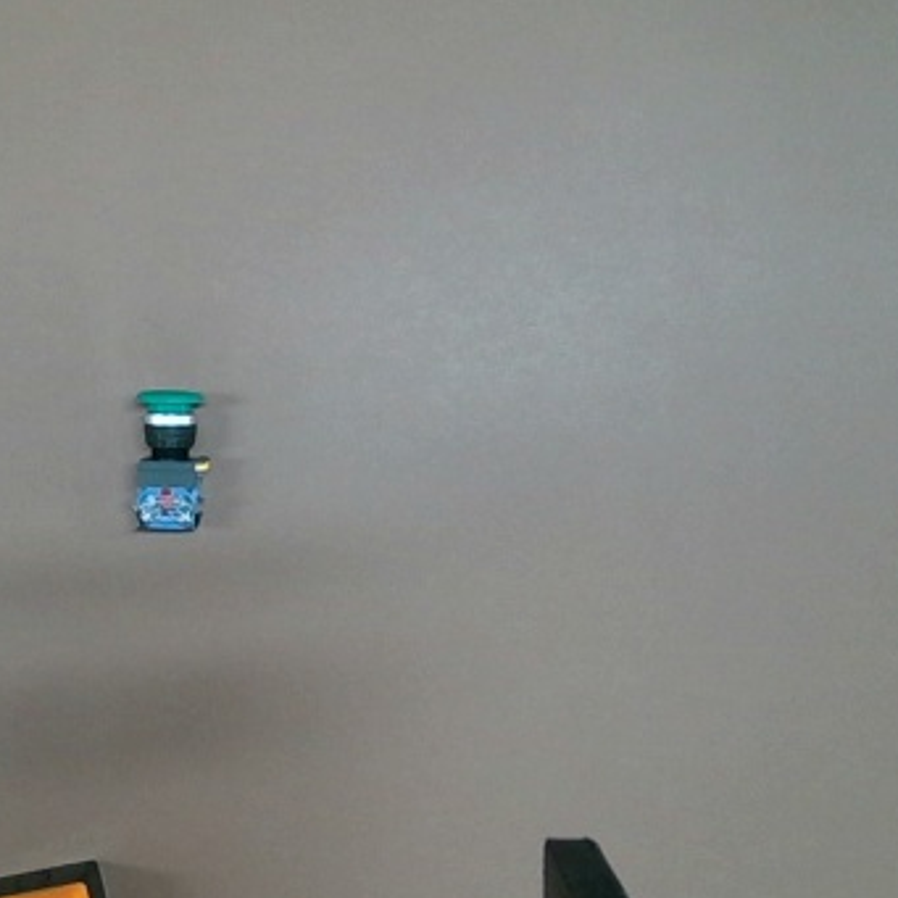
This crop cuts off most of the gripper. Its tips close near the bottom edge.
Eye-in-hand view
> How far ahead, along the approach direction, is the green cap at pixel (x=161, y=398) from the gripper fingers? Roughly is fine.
Approximately 42 cm.
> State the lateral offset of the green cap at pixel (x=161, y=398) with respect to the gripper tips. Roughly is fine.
7 cm to the left.
